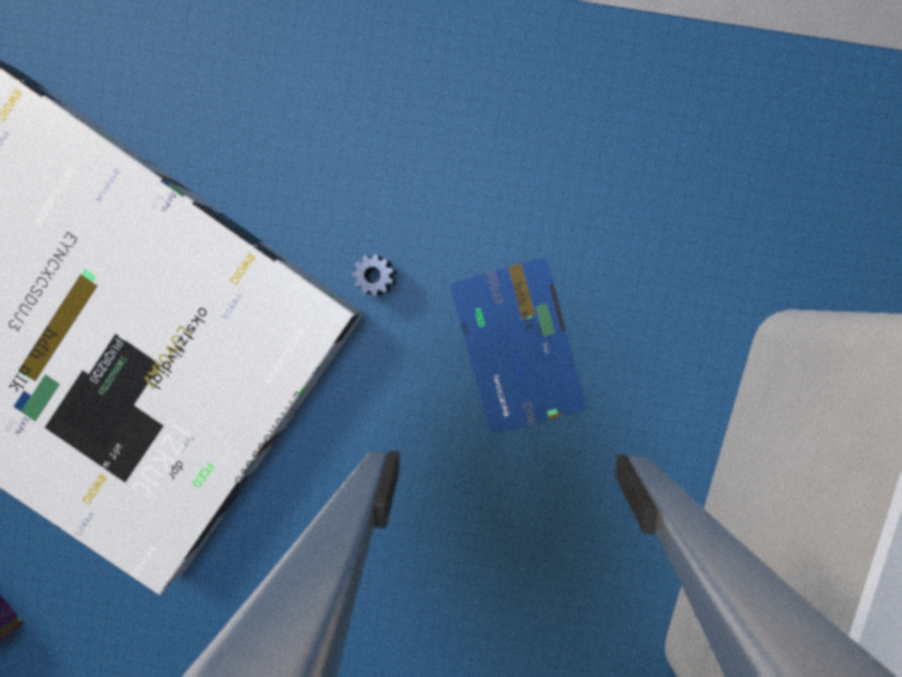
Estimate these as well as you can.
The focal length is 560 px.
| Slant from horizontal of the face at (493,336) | 0 degrees |
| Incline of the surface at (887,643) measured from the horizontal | 0 degrees |
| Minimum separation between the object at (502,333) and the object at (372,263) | 2.9 cm |
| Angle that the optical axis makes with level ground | 86 degrees |
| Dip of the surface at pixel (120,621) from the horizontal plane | 0 degrees |
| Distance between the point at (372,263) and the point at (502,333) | 7.9 cm |
